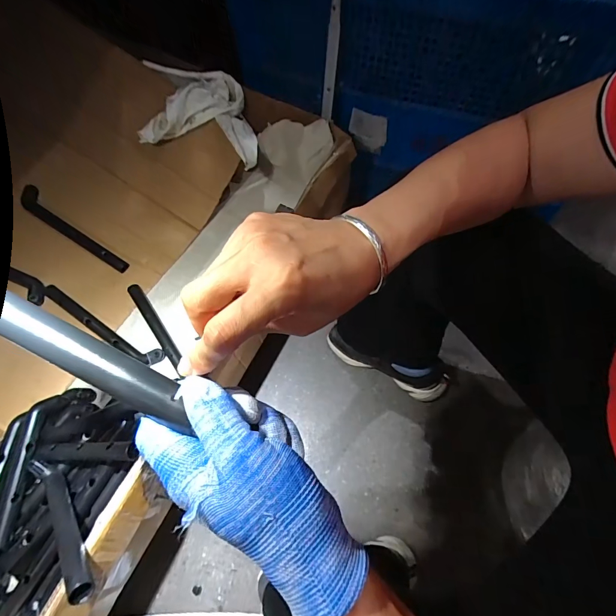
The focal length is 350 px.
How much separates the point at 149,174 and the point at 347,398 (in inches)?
25.58

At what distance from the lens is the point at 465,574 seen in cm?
58.8

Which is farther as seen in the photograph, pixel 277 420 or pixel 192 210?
pixel 192 210

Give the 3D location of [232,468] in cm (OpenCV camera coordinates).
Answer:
(-3.4, 7.3, 16.0)

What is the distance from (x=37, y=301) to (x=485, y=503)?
2.920 ft

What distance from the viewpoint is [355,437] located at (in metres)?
0.722

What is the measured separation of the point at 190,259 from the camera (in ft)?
2.490

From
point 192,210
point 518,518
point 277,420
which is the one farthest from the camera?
point 192,210

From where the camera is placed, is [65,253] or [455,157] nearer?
[455,157]

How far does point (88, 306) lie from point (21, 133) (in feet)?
1.225

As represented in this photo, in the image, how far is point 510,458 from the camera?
0.593 m

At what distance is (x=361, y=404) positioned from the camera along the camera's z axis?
2.476 ft

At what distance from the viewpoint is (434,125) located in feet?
2.446

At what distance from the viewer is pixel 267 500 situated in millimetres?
156

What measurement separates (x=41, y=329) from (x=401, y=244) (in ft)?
0.704

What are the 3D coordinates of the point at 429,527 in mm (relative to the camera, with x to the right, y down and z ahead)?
(220, 397, 636)

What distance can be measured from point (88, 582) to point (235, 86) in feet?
2.790

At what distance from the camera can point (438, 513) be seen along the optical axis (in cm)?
64.6

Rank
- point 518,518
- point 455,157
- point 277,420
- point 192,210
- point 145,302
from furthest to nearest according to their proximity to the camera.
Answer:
point 192,210 > point 145,302 > point 518,518 > point 455,157 > point 277,420

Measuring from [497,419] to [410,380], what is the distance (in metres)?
0.182

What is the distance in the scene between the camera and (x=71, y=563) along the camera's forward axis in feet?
1.212

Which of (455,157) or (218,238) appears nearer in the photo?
(455,157)

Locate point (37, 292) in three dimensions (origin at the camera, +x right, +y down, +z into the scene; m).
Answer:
(-0.500, -0.029, 0.650)
